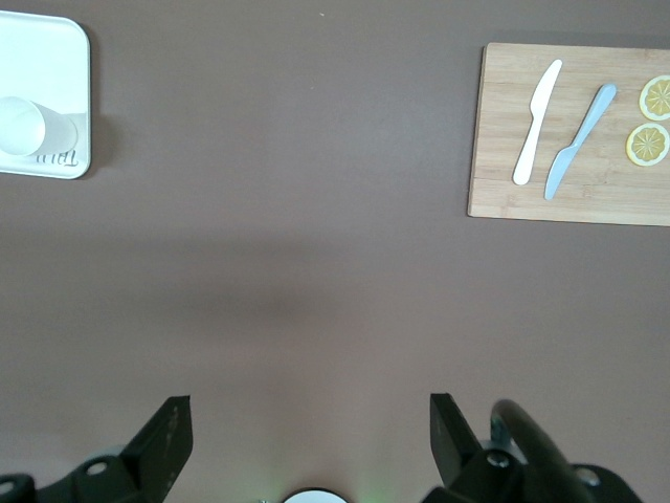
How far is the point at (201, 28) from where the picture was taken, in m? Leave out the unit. 0.567
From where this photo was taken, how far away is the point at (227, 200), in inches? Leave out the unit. 23.9
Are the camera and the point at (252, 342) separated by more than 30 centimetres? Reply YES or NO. YES.
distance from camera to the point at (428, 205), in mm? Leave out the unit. 603
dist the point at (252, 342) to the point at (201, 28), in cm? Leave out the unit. 46.7
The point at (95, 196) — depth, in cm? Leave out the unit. 60.9
